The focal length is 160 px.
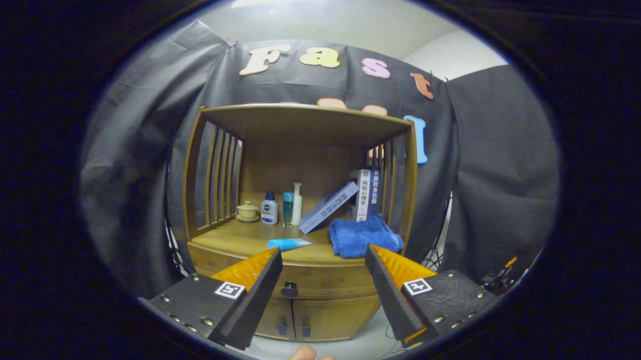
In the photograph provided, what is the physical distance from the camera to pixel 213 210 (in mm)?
451

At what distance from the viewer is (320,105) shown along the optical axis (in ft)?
2.222

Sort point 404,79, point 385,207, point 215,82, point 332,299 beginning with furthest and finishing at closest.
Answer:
point 404,79, point 215,82, point 385,207, point 332,299

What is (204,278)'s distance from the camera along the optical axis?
0.064 meters

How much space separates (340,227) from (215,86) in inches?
39.04

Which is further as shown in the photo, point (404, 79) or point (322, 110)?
point (404, 79)

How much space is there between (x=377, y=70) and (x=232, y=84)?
33.43 inches

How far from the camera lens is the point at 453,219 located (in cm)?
85.9

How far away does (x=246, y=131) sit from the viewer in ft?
1.623

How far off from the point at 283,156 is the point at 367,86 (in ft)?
2.094

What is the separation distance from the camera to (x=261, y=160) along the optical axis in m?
0.651

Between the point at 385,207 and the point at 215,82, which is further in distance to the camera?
the point at 215,82

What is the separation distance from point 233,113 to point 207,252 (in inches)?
16.07

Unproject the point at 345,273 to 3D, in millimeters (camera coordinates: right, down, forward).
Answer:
(46, 227, 321)

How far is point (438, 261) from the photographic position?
1057 mm

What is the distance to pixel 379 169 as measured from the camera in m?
0.525

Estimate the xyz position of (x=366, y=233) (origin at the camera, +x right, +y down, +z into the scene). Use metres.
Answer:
(0.103, 0.132, 0.380)

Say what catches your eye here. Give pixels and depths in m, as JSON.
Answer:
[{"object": "blue cap", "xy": [270, 196], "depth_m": 0.575}, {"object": "folded blue towel", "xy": [364, 236], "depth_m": 0.357}, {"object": "saucer", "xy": [247, 219], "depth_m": 0.549}, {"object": "drawer", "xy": [320, 283], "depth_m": 0.320}, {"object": "white pump bottle", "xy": [297, 203], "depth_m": 0.606}, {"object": "blue tube", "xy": [289, 243], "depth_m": 0.371}]
